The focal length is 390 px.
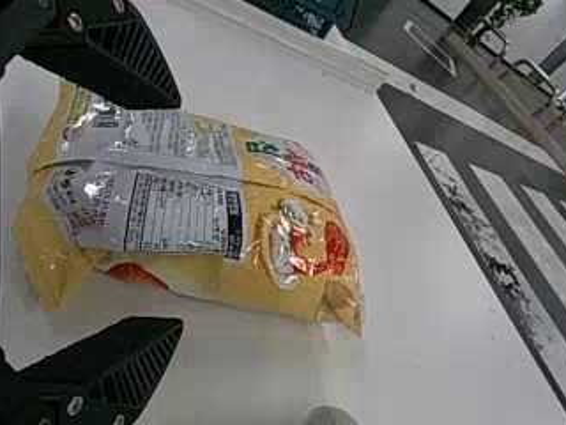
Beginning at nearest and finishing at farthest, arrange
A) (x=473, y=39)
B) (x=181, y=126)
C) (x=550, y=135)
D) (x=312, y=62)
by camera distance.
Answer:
(x=181, y=126) → (x=312, y=62) → (x=550, y=135) → (x=473, y=39)

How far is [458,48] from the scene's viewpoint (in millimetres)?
6895

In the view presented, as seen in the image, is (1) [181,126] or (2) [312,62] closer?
(1) [181,126]

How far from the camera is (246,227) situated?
0.784ft

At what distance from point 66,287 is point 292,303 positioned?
13.1cm

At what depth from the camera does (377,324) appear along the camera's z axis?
0.344 m

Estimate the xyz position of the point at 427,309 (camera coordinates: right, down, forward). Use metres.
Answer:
(0.153, 0.102, 0.395)

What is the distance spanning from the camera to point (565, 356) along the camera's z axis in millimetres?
2024

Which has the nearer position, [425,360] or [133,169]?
[133,169]

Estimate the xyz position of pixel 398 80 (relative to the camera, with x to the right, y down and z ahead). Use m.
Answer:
(1.149, -1.308, 3.703)

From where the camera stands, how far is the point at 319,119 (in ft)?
1.789

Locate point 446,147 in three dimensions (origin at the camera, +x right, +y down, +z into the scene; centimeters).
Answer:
(142.1, -56.2, 321.0)

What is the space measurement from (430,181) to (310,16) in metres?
2.125

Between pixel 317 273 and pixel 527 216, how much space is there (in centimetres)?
364.9

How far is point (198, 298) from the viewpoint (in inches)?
10.77

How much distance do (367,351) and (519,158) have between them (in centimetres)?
500.9

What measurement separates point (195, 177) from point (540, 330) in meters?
2.464

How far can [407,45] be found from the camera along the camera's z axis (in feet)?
16.330

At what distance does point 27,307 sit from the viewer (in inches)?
8.73

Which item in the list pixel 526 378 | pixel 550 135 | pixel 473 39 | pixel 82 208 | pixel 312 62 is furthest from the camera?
pixel 473 39

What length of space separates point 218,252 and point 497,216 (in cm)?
309.0

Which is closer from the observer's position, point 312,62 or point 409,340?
point 409,340

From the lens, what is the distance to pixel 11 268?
23.1 cm
